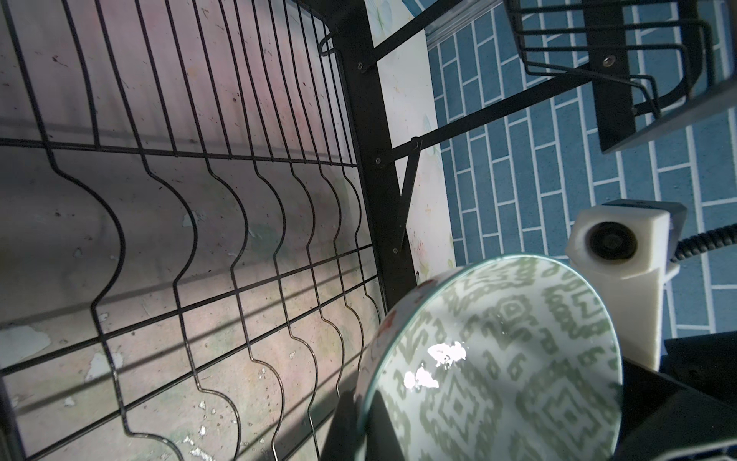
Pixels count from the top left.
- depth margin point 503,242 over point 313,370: 341 mm
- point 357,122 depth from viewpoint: 300 mm
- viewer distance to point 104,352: 146 mm
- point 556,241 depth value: 535 mm
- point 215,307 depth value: 192 mm
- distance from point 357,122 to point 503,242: 465 mm
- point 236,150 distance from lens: 213 mm
